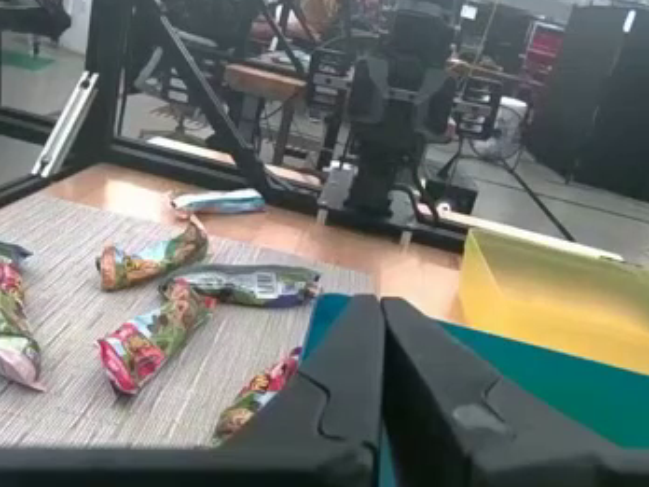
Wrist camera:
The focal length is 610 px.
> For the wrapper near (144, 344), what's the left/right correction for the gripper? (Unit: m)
left 0.126 meters
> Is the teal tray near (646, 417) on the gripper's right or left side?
right
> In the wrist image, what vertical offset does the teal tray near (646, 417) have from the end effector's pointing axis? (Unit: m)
down 0.206 meters
